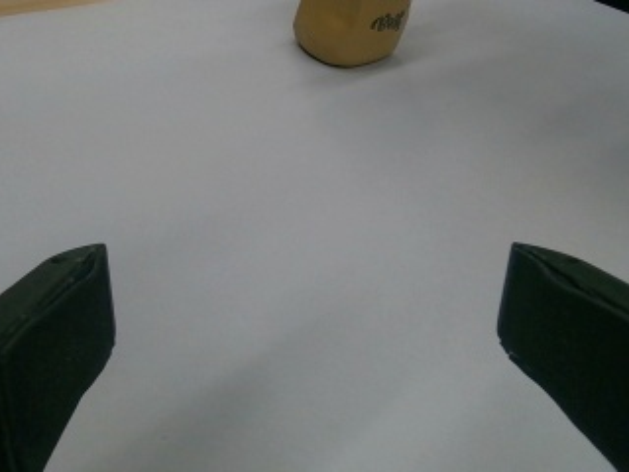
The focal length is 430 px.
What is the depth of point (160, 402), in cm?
14.3
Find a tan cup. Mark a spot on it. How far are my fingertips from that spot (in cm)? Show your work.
Where the fingertips would meet: at (296, 264), depth: about 11.4 cm
Tan cup: at (346, 30), depth: about 29.5 cm
Forward = object depth - fingertip depth = 29.5 - 11.4 = 18.1 cm
Right of the fingertips: about 5.1 cm
Down from the fingertips: about -15.0 cm
Total distance = sqrt(forward^2 + right^2 + down^2) = sqrt(18.1^2 + 5.1^2 + (-15.0)^2) = 24.1 cm
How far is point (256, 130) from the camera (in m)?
0.253
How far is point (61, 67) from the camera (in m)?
0.278
